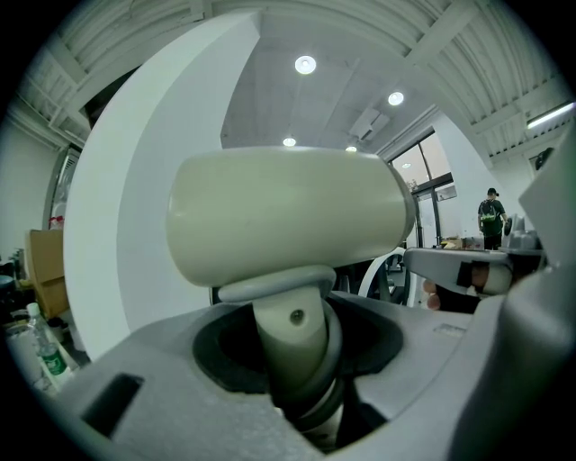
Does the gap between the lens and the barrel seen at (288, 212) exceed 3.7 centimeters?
Yes
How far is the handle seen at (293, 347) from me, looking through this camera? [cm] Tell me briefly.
Estimated at 6.6 centimeters.
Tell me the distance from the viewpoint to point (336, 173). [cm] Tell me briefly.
6.7 centimeters.
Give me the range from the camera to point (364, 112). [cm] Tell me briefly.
Close to 375.0 centimeters.
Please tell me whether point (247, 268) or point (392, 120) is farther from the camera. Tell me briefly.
Point (392, 120) is deeper.
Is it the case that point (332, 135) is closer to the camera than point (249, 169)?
No
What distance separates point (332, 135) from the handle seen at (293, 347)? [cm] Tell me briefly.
Estimated: 659.6 centimeters.
